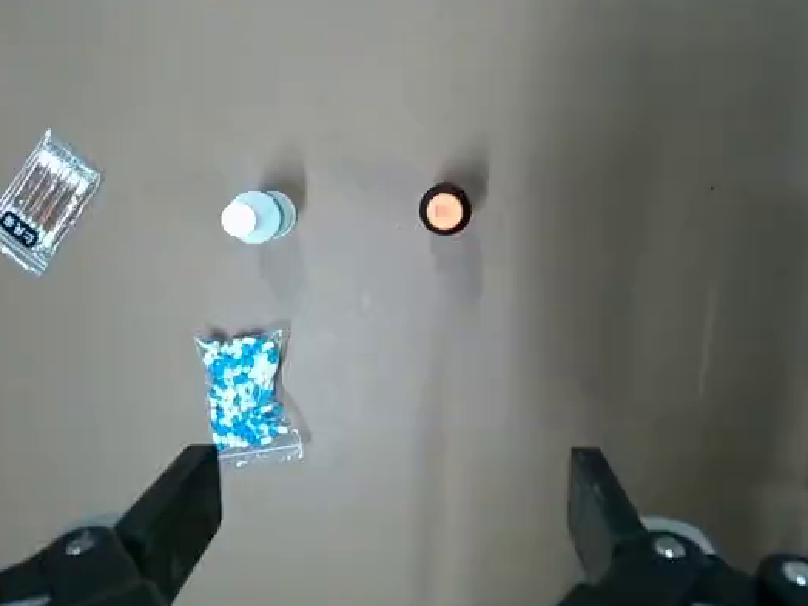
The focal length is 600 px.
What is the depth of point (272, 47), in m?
0.57
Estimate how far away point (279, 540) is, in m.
0.62
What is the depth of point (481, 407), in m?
0.60
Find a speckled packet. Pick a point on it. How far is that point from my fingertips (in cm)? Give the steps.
Where the fingertips would meet: pixel (398, 457), depth ≈ 15.6 cm
Speckled packet: pixel (42, 204), depth ≈ 59.9 cm
Forward = object depth − fingertip depth = 59.9 − 15.6 = 44.3 cm
Right of the fingertips ≈ -38.3 cm
Down from the fingertips ≈ -11.0 cm
Straight-line distance = √(forward² + right² + down²) = √(44.3² + (-38.3)² + (-11.0)²) = 59.6 cm
